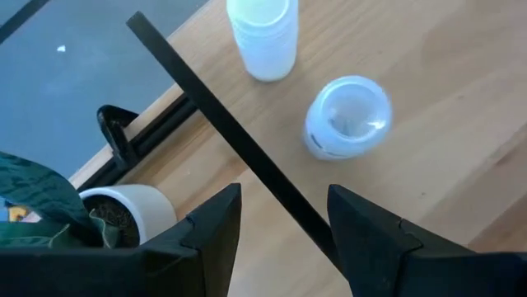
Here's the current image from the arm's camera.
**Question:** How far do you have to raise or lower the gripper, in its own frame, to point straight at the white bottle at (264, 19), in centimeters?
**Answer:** For the arm to point straight at the white bottle at (264, 19), its up/down shift in gripper coordinates is 6.9 cm up.

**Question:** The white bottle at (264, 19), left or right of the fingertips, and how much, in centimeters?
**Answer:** About 1.0 cm to the left, I think.

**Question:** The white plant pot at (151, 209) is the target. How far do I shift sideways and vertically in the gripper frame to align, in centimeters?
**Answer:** Move 12.8 cm to the left and 9.4 cm down.

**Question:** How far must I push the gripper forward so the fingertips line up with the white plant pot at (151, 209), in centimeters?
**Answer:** 13.9 cm more.

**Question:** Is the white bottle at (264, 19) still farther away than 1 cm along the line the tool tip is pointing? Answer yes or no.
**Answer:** Yes.

